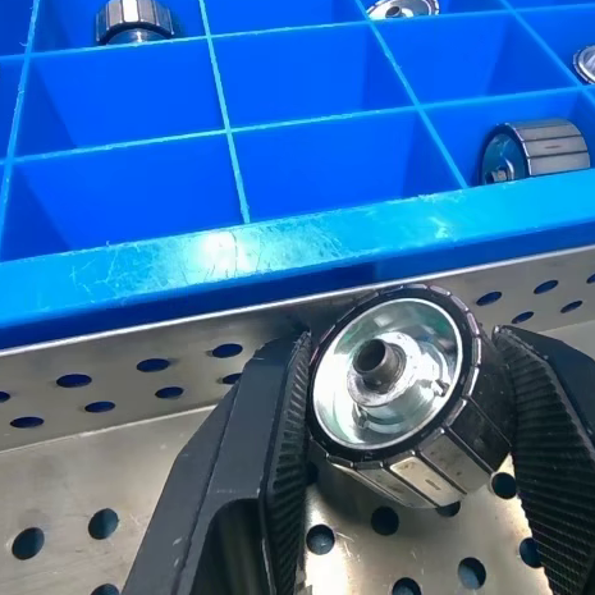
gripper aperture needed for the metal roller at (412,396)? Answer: 3.4 centimeters
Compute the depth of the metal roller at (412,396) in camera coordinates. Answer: 8.4 centimeters
